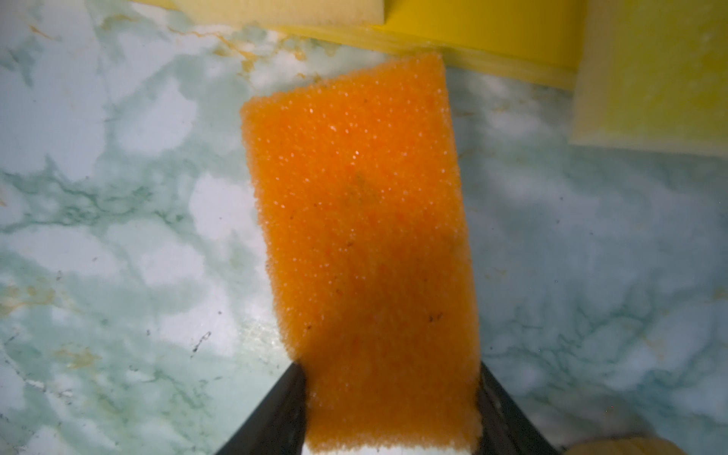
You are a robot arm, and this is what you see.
What is the two-direction offset between the gripper axis and the orange rectangular foam sponge at (350, 143)? Use a full sentence. To face the orange rectangular foam sponge at (350, 143) head-on, the hand should translate 0.9 centimetres left and 7.3 centimetres up.
Along the approach vector, what's the offset from the TCP to the orange rectangular foam sponge at (350, 143)? Use a full sentence. The approach-axis offset between the TCP and the orange rectangular foam sponge at (350, 143) is 1.8 centimetres.
